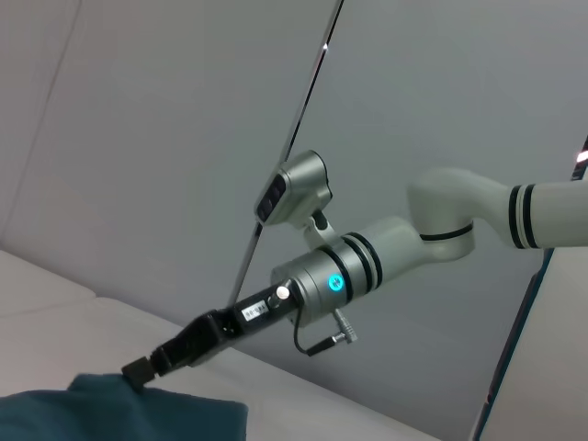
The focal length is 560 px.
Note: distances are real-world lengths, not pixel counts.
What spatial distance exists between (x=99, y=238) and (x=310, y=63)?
40.1 centimetres

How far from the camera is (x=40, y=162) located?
2.820 feet

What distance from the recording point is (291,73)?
766 mm

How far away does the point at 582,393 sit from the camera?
2.869 feet

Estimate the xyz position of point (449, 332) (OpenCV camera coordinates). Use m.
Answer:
(0.211, 0.140, 0.735)

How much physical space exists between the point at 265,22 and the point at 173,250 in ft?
1.137

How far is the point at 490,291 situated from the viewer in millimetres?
721

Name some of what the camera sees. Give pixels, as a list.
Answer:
- shirt (110, 408)

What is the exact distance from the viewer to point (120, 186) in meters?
0.831

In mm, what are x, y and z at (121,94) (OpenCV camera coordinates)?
(-244, -192, 826)

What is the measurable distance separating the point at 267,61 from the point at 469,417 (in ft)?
1.794

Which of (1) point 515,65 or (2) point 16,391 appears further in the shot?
(1) point 515,65

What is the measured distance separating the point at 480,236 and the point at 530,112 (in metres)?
0.165

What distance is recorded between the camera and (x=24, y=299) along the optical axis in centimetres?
69.9

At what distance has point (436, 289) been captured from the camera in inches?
28.95

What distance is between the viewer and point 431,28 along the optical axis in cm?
72.3

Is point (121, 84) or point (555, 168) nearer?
point (555, 168)

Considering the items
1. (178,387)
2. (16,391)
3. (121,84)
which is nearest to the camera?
(16,391)
